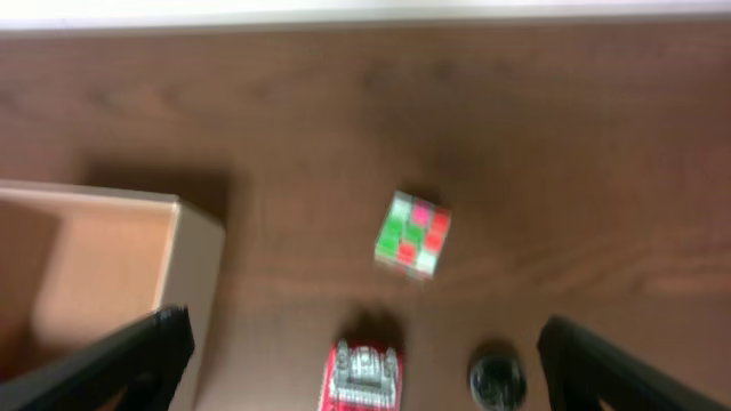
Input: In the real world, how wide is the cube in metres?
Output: 0.055 m
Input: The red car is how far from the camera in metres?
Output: 0.302 m
